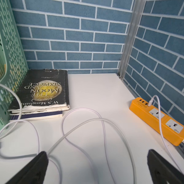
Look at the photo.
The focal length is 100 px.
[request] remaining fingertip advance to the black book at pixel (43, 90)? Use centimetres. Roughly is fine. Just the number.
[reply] 24
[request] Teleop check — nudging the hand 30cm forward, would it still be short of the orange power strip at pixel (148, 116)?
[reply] No
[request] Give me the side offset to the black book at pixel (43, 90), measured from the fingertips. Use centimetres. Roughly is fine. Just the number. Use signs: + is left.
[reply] +17
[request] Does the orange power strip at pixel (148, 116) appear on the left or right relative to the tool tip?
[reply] right
